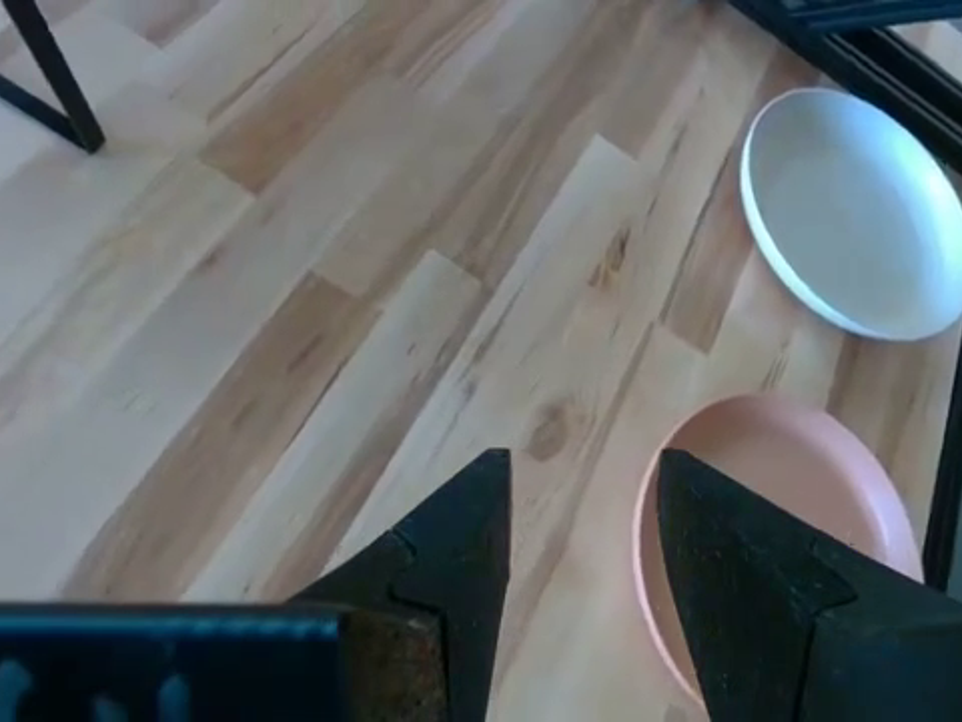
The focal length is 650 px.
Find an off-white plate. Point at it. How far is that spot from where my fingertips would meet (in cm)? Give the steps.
Where the fingertips would meet: at (593, 480), depth ≈ 11.0 cm
Off-white plate: at (852, 203), depth ≈ 50.1 cm
Ahead = object depth − fingertip depth = 50.1 − 11.0 = 39.1 cm
Right of the fingertips ≈ 23.8 cm
Down from the fingertips ≈ -14.5 cm
Total distance = √(ahead² + right² + down²) = √(39.1² + 23.8² + (-14.5)²) = 48.0 cm
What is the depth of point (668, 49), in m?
0.488
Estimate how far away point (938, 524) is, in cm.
42.6
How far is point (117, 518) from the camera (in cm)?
27.3
